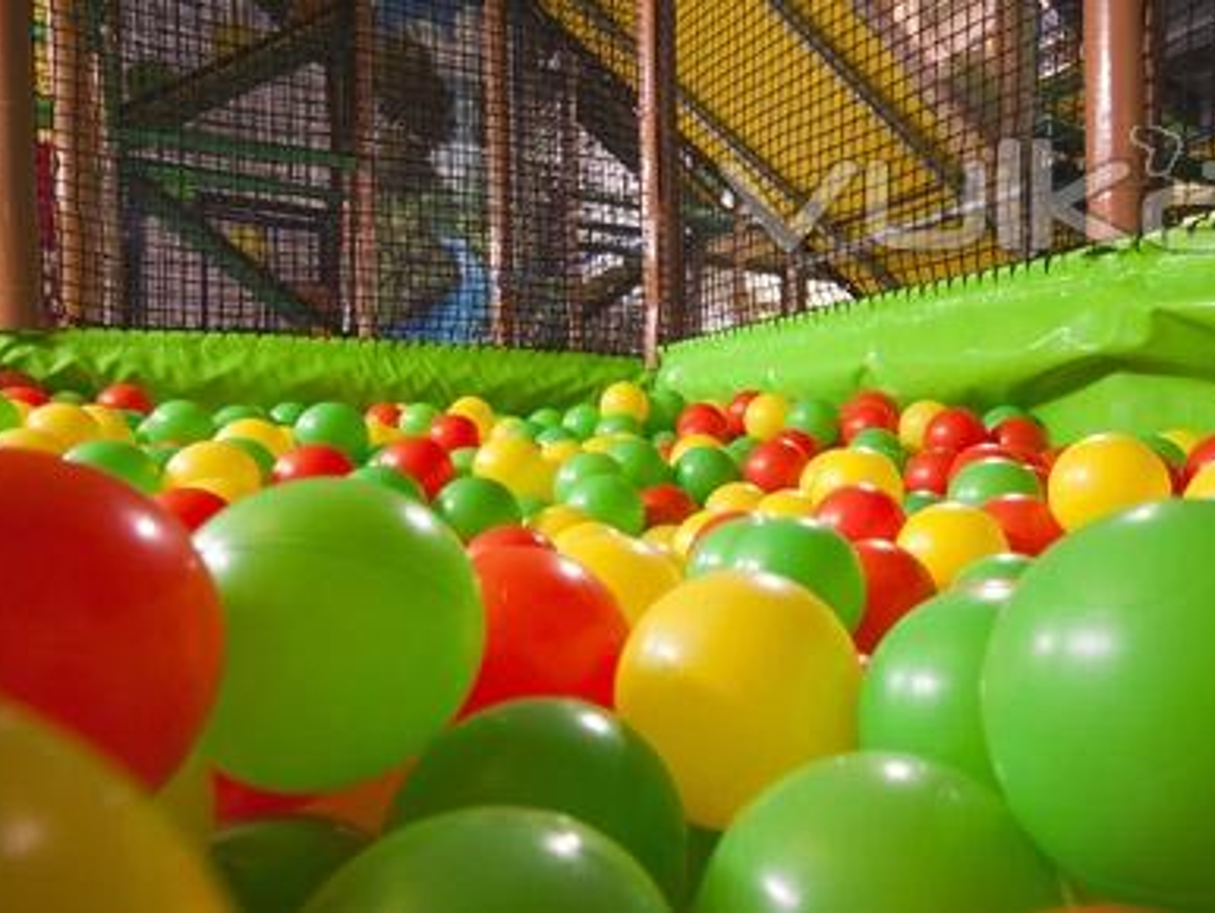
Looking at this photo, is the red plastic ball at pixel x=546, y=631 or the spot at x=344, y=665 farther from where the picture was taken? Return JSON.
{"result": "red plastic ball at pixel x=546, y=631"}
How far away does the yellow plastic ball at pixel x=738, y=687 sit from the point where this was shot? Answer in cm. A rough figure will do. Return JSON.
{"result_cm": 47}
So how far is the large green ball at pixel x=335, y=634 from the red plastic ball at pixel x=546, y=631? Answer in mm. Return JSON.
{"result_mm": 104}
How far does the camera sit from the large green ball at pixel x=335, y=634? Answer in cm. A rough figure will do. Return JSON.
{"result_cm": 41}
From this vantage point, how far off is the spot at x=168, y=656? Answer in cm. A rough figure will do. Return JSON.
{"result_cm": 34}
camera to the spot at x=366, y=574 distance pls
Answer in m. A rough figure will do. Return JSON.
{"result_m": 0.43}
